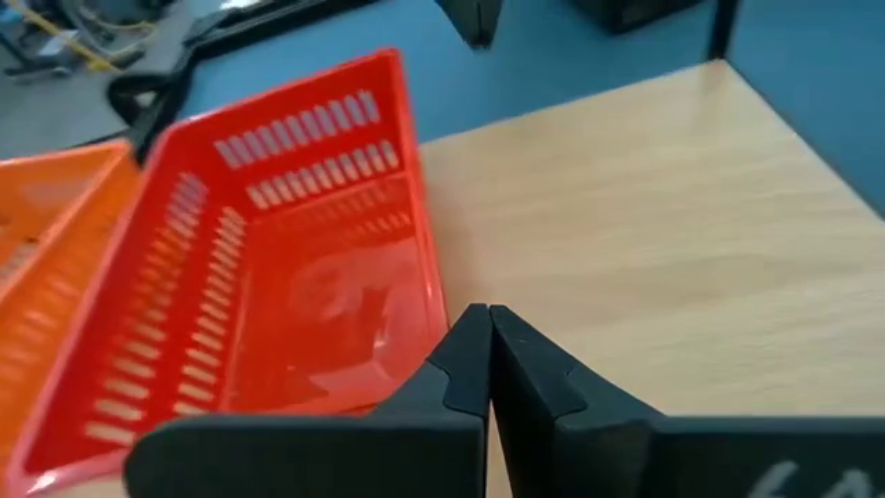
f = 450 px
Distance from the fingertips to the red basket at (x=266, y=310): 0.141 meters.
